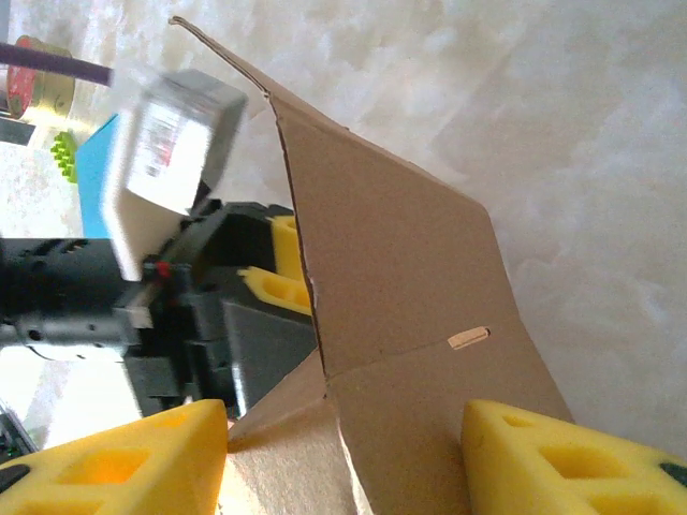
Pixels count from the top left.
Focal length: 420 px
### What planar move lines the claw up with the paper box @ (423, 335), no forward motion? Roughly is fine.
Right 19 mm and up 13 mm

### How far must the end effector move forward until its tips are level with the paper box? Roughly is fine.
Approx. 15 mm

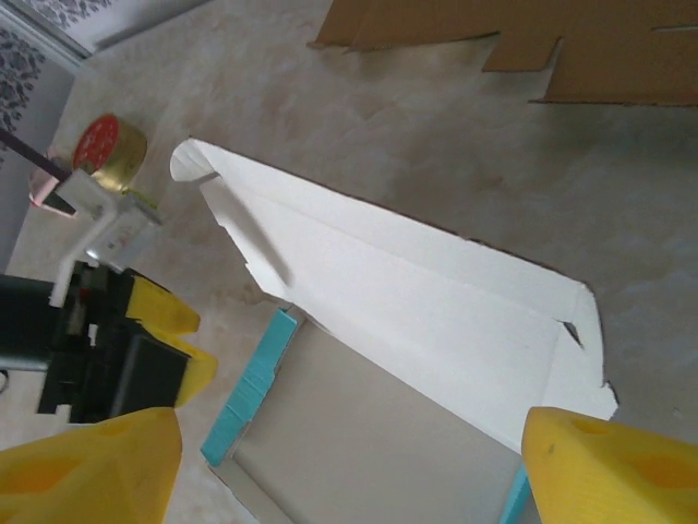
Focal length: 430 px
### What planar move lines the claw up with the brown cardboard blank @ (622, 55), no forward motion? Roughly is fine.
Right 192 mm and up 76 mm

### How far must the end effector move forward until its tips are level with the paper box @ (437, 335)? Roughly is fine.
Approx. 101 mm

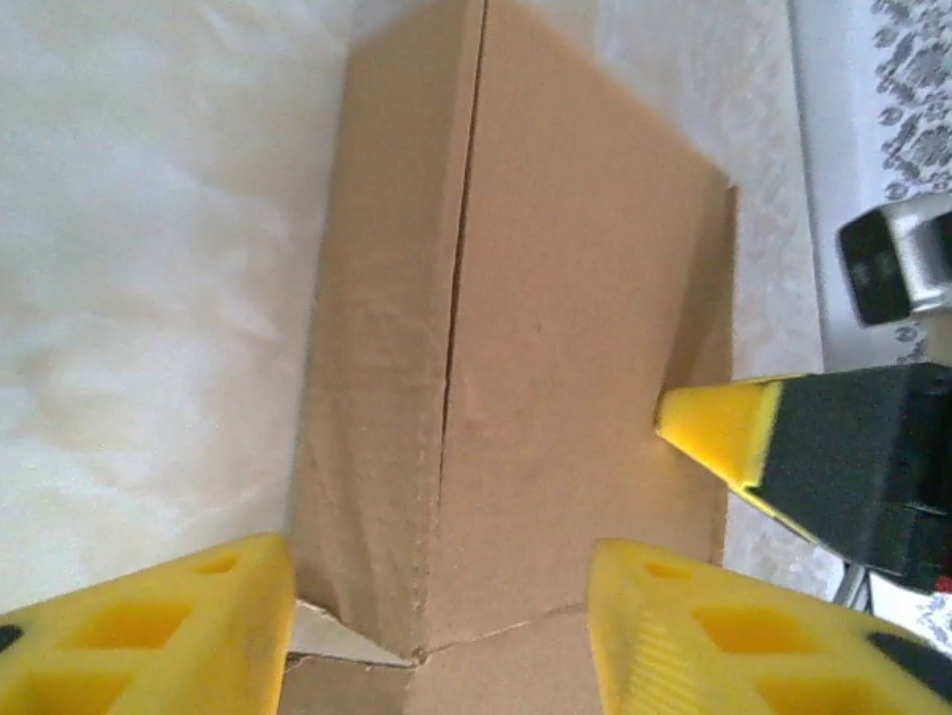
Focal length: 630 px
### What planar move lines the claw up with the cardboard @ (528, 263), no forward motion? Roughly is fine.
Right 22 mm and up 21 mm

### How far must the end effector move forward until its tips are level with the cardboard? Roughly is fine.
Approx. 80 mm

